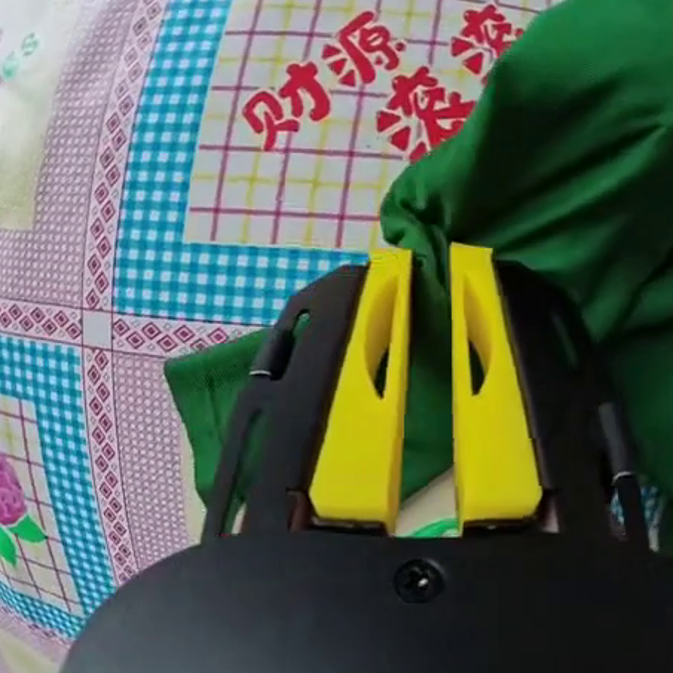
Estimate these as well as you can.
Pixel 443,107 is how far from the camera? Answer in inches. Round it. Close to 6 inches.
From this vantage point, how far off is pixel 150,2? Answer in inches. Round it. About 6 inches from the camera.
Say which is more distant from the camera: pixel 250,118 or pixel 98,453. It's pixel 98,453.
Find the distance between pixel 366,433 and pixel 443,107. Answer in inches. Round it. I'd say 5 inches.
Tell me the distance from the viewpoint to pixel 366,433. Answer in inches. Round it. The camera is 3 inches from pixel 366,433.
